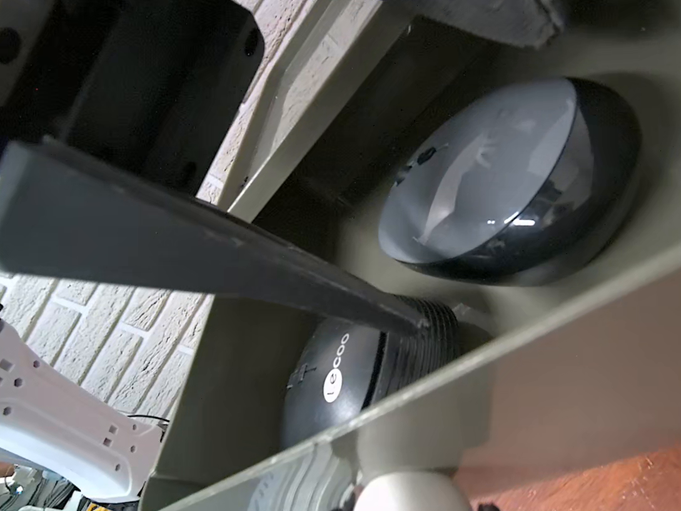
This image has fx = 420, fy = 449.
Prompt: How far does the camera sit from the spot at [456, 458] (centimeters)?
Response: 9.3

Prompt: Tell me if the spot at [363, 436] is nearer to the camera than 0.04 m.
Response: no

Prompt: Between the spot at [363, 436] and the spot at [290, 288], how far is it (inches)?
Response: 1.5

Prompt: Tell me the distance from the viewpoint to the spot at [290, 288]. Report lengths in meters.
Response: 0.107

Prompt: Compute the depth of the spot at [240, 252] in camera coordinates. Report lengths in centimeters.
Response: 9.7

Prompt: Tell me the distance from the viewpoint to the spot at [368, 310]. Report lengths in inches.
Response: 4.7

